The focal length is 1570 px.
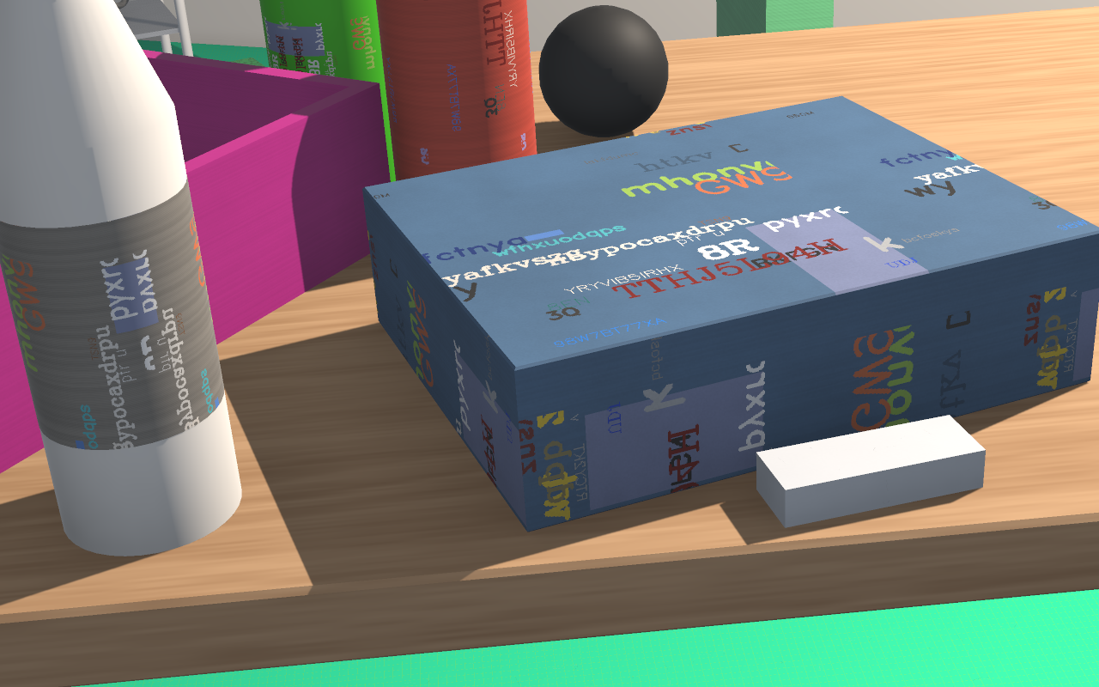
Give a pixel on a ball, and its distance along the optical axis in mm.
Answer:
(603,71), 796 mm

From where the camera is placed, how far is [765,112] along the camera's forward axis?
2.222ft

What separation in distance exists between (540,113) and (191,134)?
20.8 cm

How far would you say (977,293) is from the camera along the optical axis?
534 mm

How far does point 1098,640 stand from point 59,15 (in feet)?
5.180

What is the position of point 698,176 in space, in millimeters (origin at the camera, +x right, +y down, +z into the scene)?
(58, -65, 613)

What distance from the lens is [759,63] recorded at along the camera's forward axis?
3.091 ft

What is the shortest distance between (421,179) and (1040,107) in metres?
0.385

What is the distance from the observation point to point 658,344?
1.620 ft

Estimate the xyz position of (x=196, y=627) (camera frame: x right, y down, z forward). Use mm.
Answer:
(-110, 88, 488)

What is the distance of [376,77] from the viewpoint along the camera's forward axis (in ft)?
2.471

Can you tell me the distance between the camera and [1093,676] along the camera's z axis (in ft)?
5.599

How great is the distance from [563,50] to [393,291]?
0.241 m

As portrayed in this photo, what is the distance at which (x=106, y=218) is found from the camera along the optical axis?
457 millimetres

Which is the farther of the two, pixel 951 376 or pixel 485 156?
pixel 485 156

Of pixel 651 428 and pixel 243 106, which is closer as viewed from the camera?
pixel 651 428

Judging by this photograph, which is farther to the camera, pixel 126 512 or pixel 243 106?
pixel 243 106

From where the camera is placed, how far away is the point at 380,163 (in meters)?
0.712
